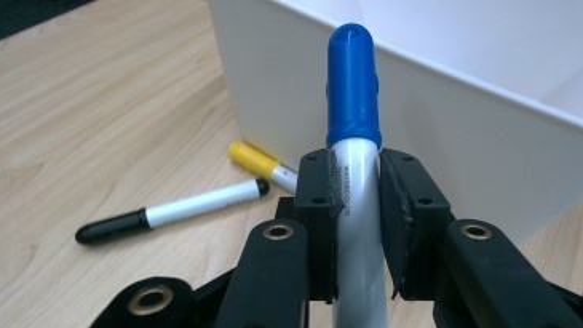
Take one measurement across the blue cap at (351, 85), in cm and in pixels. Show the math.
True size ≈ 1.7 cm
Edges: (328, 85), (377, 85)
Size in pixels = 377 - 328 = 49 px
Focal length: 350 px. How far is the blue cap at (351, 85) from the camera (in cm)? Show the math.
Distance = focal length * true size / size in pixels = 350 * 1.7 / 49 = 12.1 cm
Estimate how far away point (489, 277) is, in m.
0.061
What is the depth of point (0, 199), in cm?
26.0
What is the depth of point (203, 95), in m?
0.339
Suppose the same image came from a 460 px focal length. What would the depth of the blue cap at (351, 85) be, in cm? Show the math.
Distance = focal length * true size / size in pixels = 460 * 1.7 / 49 = 16.0 cm
